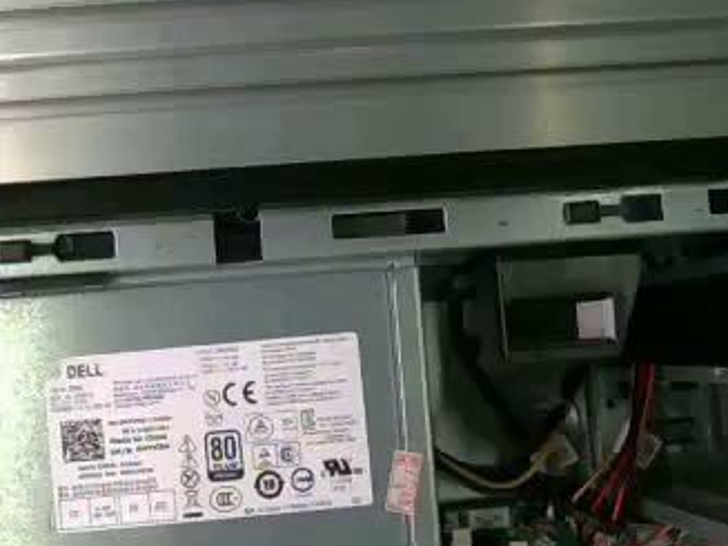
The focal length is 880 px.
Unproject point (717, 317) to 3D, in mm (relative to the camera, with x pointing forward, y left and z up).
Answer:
(301, -113, -15)

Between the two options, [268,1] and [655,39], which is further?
[655,39]

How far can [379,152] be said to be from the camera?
15.33 inches

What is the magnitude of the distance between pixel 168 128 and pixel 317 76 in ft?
0.225

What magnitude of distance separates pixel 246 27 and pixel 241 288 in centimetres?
20.4

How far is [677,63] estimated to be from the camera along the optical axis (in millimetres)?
415

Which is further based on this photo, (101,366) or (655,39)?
(655,39)

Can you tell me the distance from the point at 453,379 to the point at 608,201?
16.5 centimetres

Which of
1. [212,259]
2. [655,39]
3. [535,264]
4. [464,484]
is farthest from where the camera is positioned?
[655,39]

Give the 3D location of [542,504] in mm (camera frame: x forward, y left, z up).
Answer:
(363, -71, -94)

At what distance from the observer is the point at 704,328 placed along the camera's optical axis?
30.8cm

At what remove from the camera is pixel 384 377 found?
0.219 metres

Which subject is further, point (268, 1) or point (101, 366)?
point (268, 1)

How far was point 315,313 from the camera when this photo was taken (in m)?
0.218

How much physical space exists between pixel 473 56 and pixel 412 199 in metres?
0.204

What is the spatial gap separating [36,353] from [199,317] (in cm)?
4.1

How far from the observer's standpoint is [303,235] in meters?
0.210

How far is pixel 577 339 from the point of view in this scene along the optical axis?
23.2 centimetres

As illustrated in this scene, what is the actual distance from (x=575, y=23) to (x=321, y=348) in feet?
0.828

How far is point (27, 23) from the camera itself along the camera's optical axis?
371 millimetres

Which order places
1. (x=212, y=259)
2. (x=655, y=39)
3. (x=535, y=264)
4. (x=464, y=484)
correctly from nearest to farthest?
(x=212, y=259), (x=535, y=264), (x=464, y=484), (x=655, y=39)

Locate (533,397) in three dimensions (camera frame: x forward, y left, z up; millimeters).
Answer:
(377, -70, -52)

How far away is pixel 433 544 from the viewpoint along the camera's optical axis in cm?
21.7
